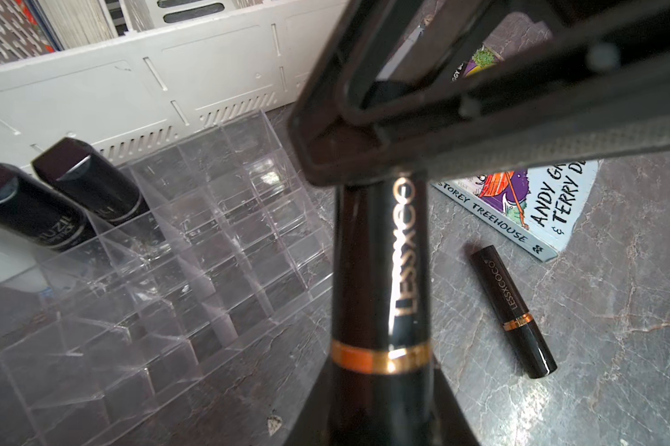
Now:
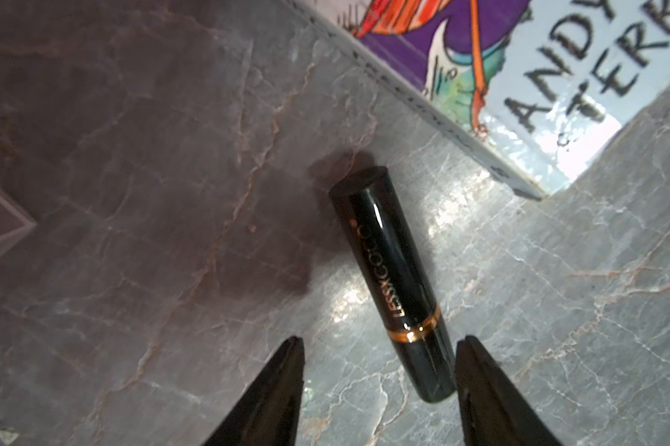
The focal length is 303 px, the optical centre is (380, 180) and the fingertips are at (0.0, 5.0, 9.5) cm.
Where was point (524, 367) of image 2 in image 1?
[596, 387]
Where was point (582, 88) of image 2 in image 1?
[554, 212]
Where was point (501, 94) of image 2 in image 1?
[528, 214]
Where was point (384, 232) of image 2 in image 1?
[499, 267]
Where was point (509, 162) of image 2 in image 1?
[540, 239]
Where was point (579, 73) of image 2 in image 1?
[551, 208]
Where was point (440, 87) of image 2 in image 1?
[508, 211]
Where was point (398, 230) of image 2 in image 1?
[504, 270]
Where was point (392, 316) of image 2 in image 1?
[510, 310]
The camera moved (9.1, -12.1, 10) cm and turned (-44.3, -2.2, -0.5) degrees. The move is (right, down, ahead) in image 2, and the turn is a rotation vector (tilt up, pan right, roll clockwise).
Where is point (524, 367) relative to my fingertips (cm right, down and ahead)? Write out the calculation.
Match in image 1: (596, 387)
Lens distortion: small
Without the rotation = (596, 387) rotated by (44.3, 2.2, 0.5) degrees = (575, 130)
Disparity in y = 130 − 367 = -237 px
Pixels from centre = 130 − 180 = -50 px
Depth = (focal length × move down − pixels from centre × move ahead) / disparity = (303 × (-12.1) − (-50) × 10) / (-237) = (-3666.3 − (-500)) / (-237) = -3166.3 / (-237) = 13.4 cm
Right of the camera ≈ 6.4 cm
Down from the camera ≈ 7.8 cm
Offset = (right, down, depth) − fingertips = (6.4, 7.8, 13.4) − (0.0, 5.0, 9.5) = (6.4, 2.8, 3.9) cm
Between the fingers? no
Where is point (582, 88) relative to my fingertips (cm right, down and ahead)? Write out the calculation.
Match in image 1: (554, 212)
Lens distortion: small, but non-square pixels can throw off triangulation
Estimated depth ≈ 7.7 cm
Right of the camera = (x − centre x) × depth / focal length = (582 − 380) × 7.7 / 303 = 5.1 cm
Down from the camera = (y − centre y) × depth / focal length = (88 − 180) × 7.7 / 303 = -2.3 cm
Offset = (right, down, depth) − fingertips = (5.1, -2.3, 7.7) − (0.0, 5.0, 9.5) = (5.1, -7.3, -1.8) cm
Between the fingers? no
